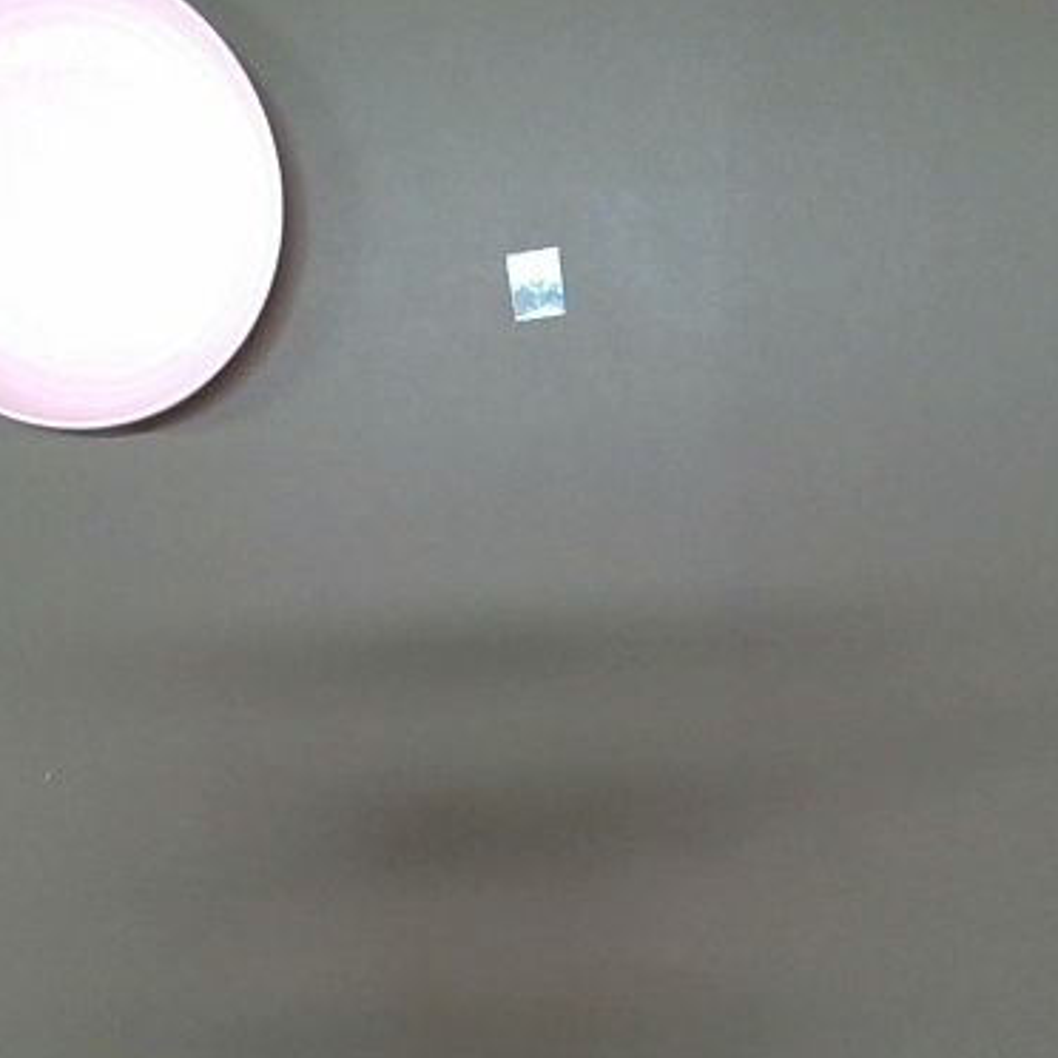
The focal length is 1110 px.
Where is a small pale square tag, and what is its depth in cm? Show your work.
Position in the image: (538, 280)
Endpoints: (531, 252), (542, 319)
Size in the image = sqrt((542 - 531)**2 + (319 - 252)**2) = 68 px
True size ~ 3.1 cm
Depth = focal length * true size / size in the image = 1110 * 3.1 / 68 = 50.6 cm
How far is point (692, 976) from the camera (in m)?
0.591
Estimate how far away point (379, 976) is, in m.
0.593
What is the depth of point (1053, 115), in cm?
49.1
